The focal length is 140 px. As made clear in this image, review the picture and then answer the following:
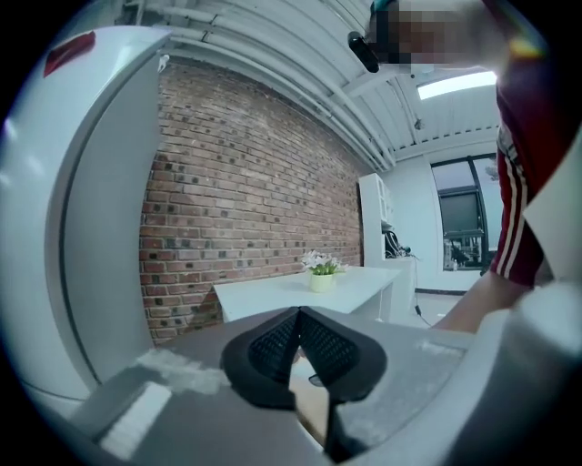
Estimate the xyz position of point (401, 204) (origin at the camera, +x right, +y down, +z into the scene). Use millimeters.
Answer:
(2095, -577, 2202)

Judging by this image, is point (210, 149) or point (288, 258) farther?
point (288, 258)

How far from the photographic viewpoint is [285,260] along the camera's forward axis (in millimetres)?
969

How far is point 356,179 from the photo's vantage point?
1835mm

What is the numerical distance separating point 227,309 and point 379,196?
190.0cm

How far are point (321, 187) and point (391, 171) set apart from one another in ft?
7.23

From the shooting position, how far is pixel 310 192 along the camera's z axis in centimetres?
118.2

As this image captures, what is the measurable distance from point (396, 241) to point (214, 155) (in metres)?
2.30

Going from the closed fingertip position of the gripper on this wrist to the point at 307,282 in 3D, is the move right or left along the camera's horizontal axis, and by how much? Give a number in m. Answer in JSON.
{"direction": "right", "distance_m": 0.081}

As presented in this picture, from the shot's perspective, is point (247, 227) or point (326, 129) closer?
point (247, 227)

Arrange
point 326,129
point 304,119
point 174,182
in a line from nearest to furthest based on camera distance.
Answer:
point 174,182
point 304,119
point 326,129

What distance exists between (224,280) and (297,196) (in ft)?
2.66

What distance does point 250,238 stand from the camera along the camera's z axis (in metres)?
0.82

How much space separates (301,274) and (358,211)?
1.30 m

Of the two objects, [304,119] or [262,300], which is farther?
[304,119]

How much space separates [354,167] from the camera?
1833mm

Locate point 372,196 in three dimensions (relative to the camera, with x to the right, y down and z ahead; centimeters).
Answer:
(102.4, -49.0, 158.2)

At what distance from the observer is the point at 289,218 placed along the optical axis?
102.1 centimetres

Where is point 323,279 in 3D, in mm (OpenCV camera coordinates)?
(136, 203, 583)

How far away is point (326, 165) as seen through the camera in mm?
1374

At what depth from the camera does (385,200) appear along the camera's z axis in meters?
1.71

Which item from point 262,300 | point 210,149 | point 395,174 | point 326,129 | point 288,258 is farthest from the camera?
point 395,174

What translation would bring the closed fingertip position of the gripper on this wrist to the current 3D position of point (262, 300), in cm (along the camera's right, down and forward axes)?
(-12.9, 21.4, 40.2)

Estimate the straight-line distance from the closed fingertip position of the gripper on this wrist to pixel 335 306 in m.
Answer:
0.43

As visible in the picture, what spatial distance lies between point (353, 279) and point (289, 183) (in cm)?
83.4

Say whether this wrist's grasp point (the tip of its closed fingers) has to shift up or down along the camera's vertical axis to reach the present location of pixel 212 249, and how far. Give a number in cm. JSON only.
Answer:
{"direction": "down", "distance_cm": 3.1}

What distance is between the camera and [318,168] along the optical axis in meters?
1.29
